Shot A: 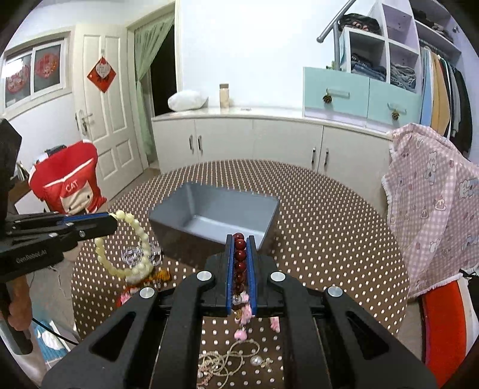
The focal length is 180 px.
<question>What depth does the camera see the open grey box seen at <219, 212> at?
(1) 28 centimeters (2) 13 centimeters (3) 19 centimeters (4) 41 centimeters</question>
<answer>(1) 28 centimeters</answer>
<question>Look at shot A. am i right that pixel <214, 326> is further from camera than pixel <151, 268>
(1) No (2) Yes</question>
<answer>(1) No</answer>
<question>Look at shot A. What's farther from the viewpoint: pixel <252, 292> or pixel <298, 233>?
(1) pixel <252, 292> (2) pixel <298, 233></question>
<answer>(2) pixel <298, 233></answer>
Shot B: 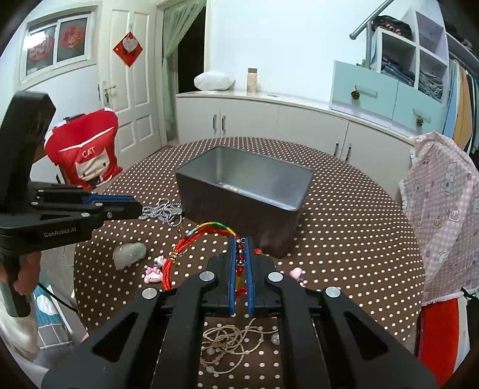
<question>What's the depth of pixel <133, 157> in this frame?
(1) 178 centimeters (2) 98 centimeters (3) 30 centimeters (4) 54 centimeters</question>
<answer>(1) 178 centimeters</answer>
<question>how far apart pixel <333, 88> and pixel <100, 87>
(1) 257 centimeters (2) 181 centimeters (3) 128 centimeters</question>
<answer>(2) 181 centimeters</answer>
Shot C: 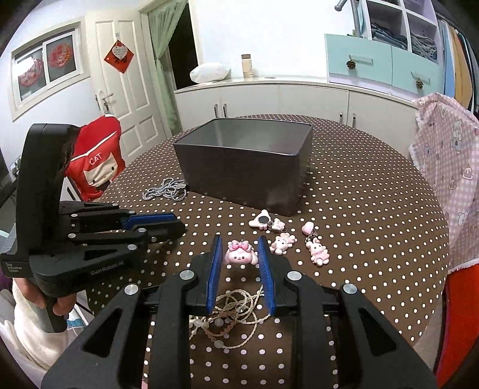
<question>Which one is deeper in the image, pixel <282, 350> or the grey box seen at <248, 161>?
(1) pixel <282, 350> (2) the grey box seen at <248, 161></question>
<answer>(2) the grey box seen at <248, 161></answer>
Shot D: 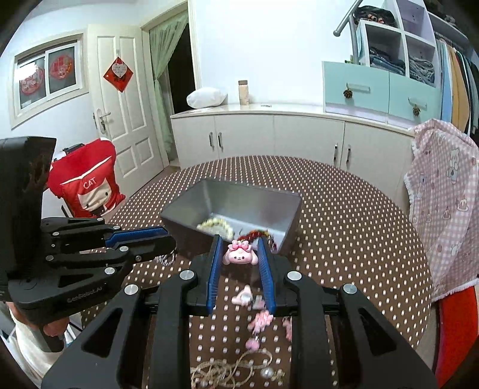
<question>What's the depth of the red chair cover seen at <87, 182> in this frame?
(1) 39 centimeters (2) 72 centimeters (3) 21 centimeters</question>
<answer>(2) 72 centimeters</answer>
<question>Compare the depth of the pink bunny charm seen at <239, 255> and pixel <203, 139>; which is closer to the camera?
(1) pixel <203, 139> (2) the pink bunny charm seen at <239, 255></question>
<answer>(2) the pink bunny charm seen at <239, 255></answer>
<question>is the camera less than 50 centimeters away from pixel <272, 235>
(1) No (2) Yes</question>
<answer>(2) Yes</answer>
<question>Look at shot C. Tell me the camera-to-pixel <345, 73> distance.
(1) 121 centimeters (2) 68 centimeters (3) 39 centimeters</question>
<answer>(2) 68 centimeters</answer>
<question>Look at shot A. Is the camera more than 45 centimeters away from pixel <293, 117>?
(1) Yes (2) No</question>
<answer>(1) Yes</answer>
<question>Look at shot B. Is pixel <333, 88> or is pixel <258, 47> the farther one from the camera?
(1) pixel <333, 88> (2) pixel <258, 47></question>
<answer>(2) pixel <258, 47></answer>
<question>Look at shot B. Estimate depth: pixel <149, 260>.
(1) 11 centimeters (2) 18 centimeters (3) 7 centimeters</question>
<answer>(2) 18 centimeters</answer>
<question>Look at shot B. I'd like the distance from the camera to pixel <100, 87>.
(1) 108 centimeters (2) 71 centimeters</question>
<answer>(1) 108 centimeters</answer>
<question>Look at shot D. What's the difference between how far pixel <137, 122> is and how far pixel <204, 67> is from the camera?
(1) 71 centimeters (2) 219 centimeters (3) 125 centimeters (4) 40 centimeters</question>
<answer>(4) 40 centimeters</answer>
